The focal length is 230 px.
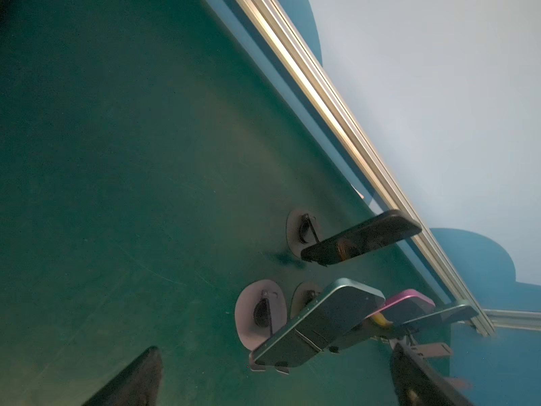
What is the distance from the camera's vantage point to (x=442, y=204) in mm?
454

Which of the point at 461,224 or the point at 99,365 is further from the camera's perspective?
the point at 461,224

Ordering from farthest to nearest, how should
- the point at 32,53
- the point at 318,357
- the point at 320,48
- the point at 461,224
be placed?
the point at 461,224, the point at 320,48, the point at 318,357, the point at 32,53

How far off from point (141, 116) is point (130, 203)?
0.313 feet

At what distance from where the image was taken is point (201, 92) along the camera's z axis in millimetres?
323

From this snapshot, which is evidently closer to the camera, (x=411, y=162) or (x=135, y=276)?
(x=135, y=276)

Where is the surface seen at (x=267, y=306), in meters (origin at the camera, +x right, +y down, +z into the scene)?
(-0.003, 0.124, 0.280)

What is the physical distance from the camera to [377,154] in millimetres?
395

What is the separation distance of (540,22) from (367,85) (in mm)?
177

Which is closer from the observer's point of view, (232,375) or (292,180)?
(232,375)

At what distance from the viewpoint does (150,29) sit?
0.302m

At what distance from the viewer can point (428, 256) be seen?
48.7cm

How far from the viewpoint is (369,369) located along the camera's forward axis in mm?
395

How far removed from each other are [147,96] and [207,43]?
5.20 inches

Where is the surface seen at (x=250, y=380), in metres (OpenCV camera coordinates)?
(-0.024, 0.203, 0.262)

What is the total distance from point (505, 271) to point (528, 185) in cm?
25.8

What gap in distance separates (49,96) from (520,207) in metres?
0.676

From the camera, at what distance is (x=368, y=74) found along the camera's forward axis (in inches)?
14.04

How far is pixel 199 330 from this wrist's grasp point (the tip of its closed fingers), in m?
0.189

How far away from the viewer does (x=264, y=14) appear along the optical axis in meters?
0.310

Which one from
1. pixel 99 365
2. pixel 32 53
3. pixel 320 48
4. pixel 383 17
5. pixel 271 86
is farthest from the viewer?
pixel 271 86

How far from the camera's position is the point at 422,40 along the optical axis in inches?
12.04

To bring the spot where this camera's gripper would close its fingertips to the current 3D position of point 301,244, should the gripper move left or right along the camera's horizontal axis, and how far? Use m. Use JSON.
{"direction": "right", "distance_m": 0.049}

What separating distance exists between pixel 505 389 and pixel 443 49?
0.768 metres

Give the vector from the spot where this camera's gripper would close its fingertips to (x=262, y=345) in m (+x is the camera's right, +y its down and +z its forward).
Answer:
(-0.010, 0.081, 0.139)

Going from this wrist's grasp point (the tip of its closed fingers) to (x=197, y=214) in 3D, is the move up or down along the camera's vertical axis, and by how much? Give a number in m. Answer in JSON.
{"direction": "up", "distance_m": 0.045}

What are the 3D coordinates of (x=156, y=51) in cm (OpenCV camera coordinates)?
(-13.8, -16.9, 29.9)
